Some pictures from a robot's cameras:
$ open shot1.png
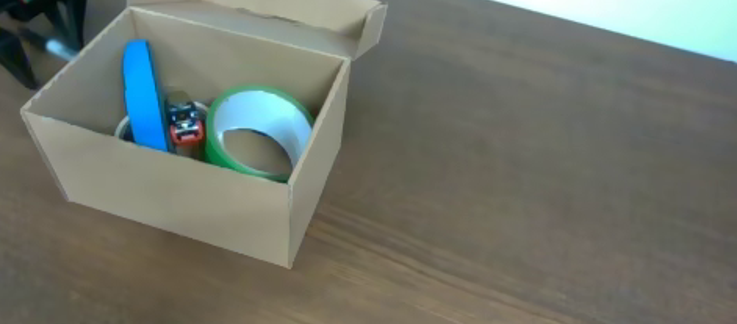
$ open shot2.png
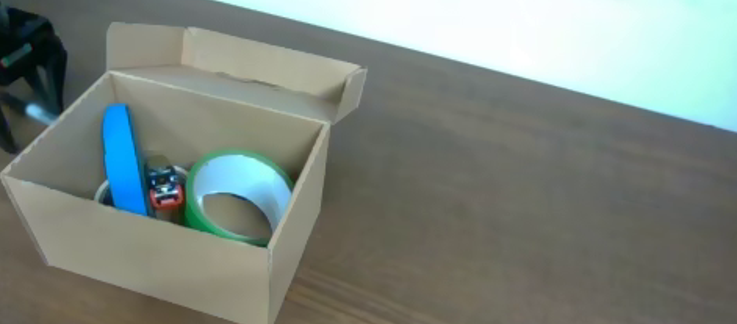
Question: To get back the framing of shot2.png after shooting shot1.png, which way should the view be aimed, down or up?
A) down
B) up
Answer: B

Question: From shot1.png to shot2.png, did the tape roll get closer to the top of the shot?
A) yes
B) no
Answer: B

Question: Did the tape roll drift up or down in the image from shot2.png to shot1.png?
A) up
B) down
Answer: A

